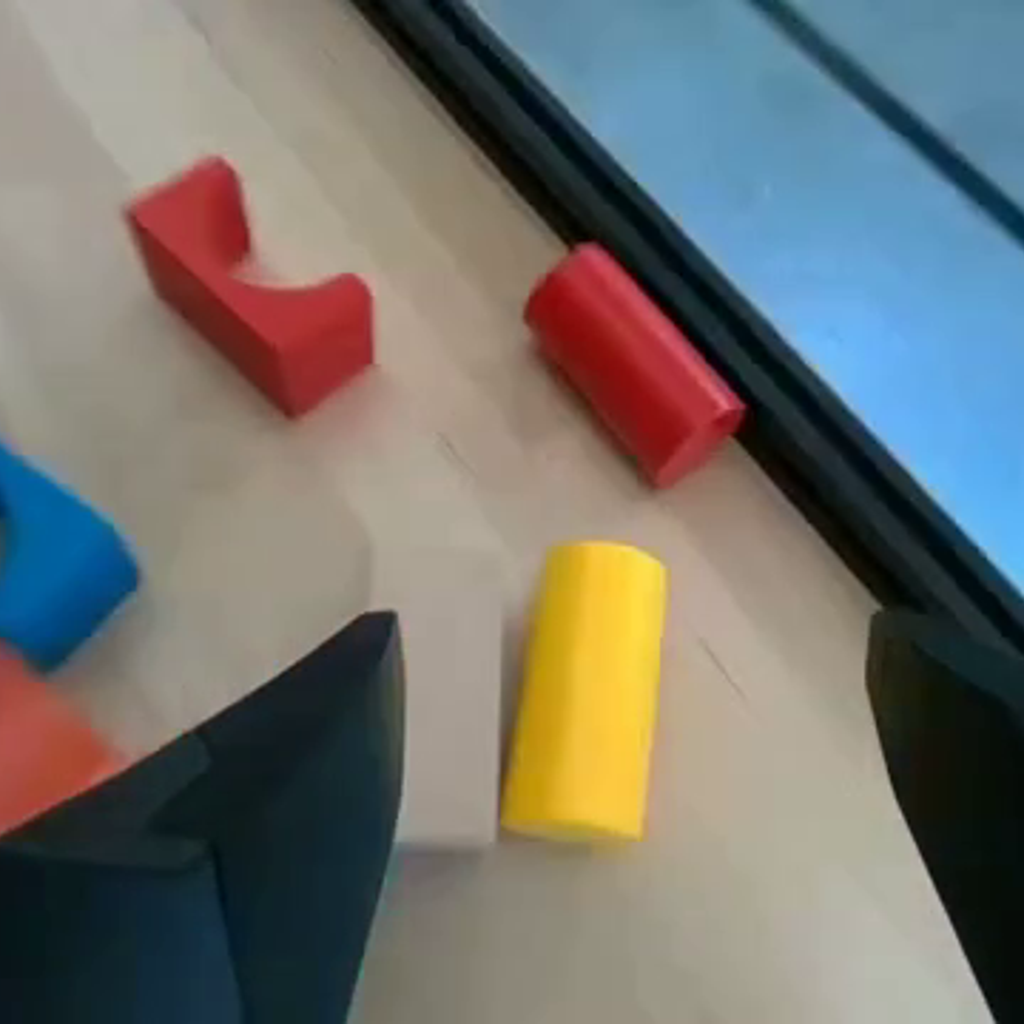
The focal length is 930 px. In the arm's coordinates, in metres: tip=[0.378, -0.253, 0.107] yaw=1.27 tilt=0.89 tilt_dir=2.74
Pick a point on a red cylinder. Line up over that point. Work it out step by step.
Red cylinder: at (630, 362)
Where the gripper would land: (555, 822)
Offset right in the picture ≈ 0.019 m
Offset up in the picture ≈ 0.112 m
Picture right, in the arm's axes = (cos(yaw), sin(yaw)) = (cos(1.27), sin(1.27)) = (0.296, 0.955)
Picture up, in the arm's axes = (-sin(yaw), cos(yaw)) = (-0.955, 0.296)
Move = offset right × picture right + offset up × picture up = 0.019 × (0.296, 0.955) + 0.112 × (-0.955, 0.296) = (-0.101, 0.051) m
Target = tip + move = (0.378, -0.253) + (-0.101, 0.051) = (0.277, -0.202) m
Length of the move = √((-0.101)² + 0.051²) = 0.113 m
Lined up before moving (within 0.02 m)? 0.113 ≥ 0.02, so no
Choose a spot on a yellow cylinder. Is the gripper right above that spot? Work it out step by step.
Yellow cylinder: at (584, 692)
Where the gripper would land: (555, 822)
Offset right in the picture ≈ 0.006 m
Offset up in the picture ≈ 0.025 m
Picture right, in the arm's axes = (cos(yaw), sin(yaw)) = (cos(1.27), sin(1.27)) = (0.296, 0.955)
Picture up, in the arm's axes = (-sin(yaw), cos(yaw)) = (-0.955, 0.296)
Move = offset right × picture right + offset up × picture up = 0.006 × (0.296, 0.955) + 0.025 × (-0.955, 0.296) = (-0.022, 0.013) m
Target = tip + move = (0.378, -0.253) + (-0.022, 0.013) = (0.356, -0.240) m
Length of the move = √((-0.022)² + 0.013²) = 0.026 m
Lined up (within 0.02 m)? 0.026 ≥ 0.02, so no
